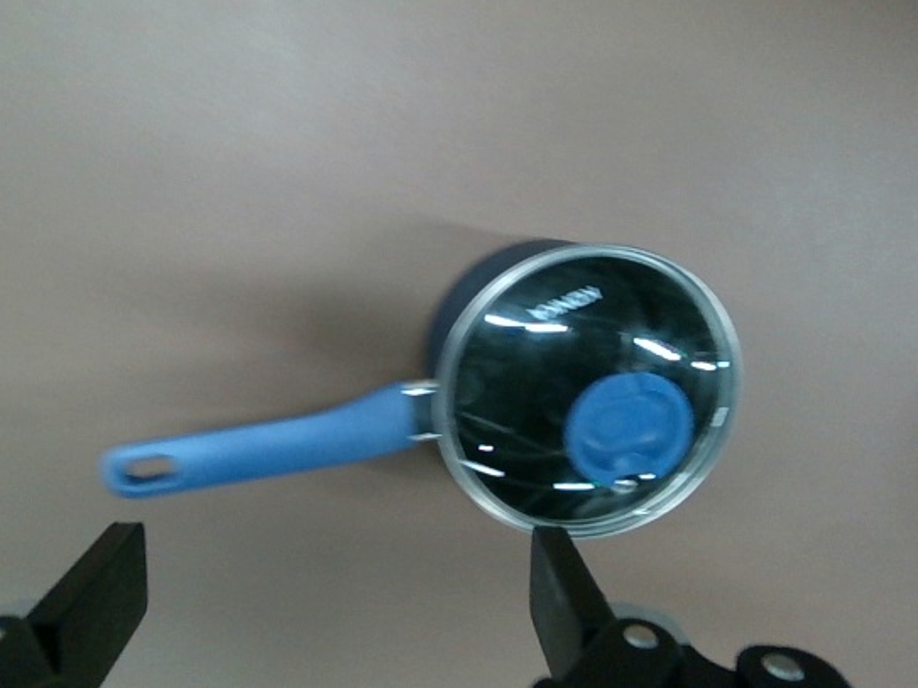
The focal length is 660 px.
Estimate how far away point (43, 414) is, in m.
0.428
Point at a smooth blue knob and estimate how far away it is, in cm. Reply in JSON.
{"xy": [626, 425], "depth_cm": 32.4}
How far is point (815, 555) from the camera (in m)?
0.497
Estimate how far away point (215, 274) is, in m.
0.420
